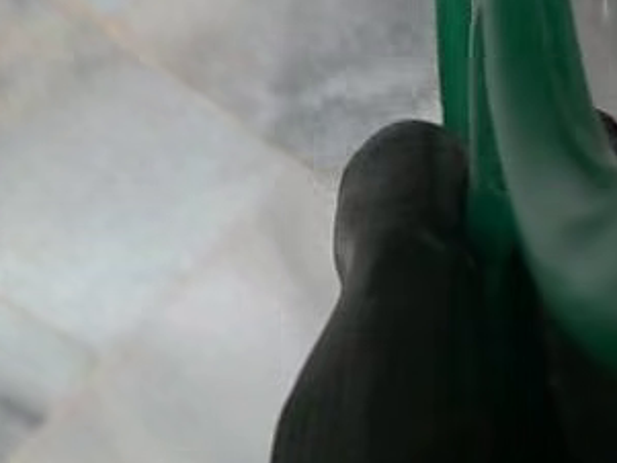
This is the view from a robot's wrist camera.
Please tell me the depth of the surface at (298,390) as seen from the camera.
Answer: Approximately 7.8 centimeters.
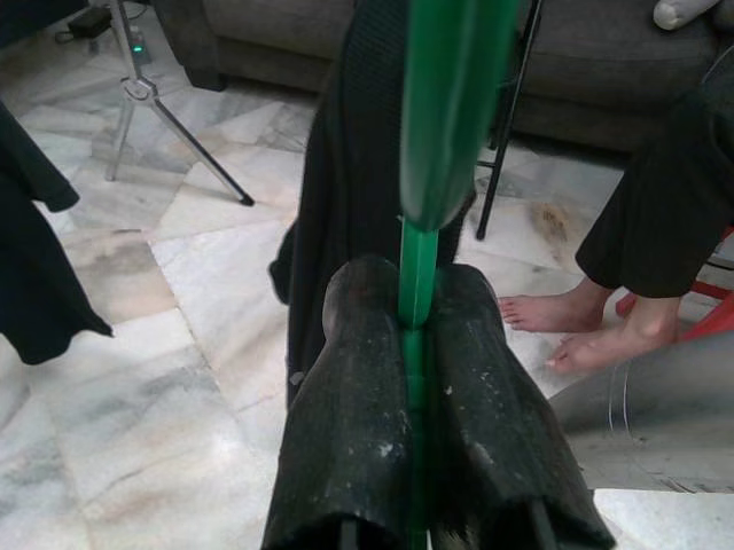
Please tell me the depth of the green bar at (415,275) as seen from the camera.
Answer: Approximately 7.4 centimeters.
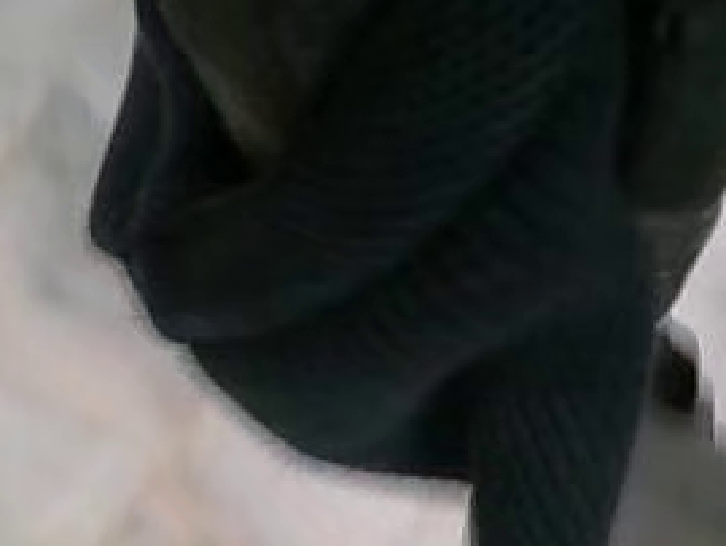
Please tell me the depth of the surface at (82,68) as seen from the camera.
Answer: Approximately 85.4 centimeters.
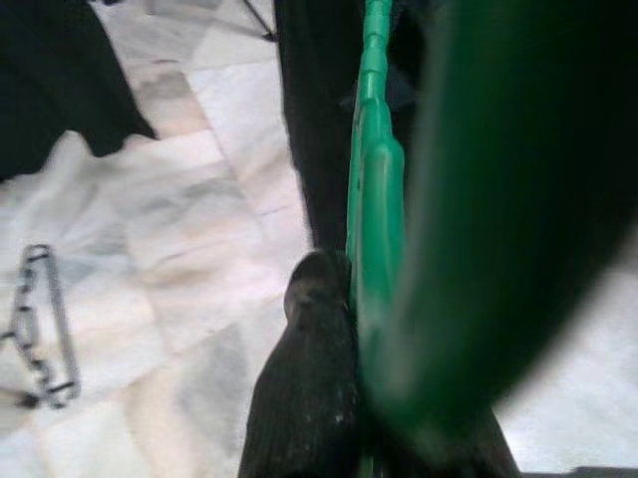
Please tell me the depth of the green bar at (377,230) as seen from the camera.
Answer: Approximately 8.1 centimeters.
